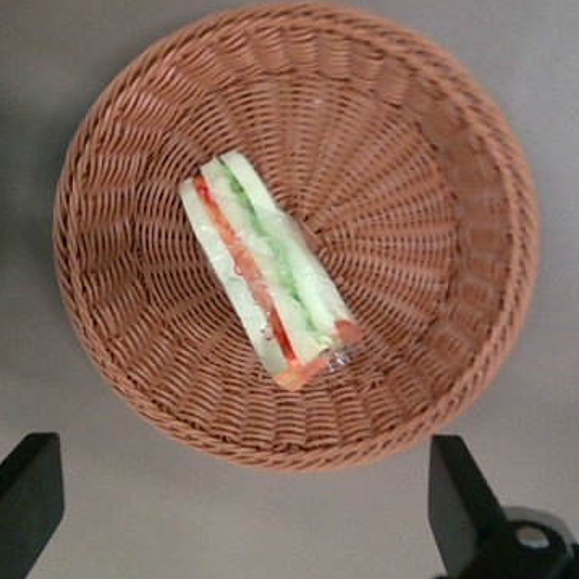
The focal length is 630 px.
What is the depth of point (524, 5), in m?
0.392
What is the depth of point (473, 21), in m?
0.396
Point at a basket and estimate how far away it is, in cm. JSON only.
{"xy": [374, 138], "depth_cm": 40.0}
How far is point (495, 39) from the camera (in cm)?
39.7
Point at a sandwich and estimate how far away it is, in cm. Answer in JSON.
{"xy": [301, 330], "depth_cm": 32.1}
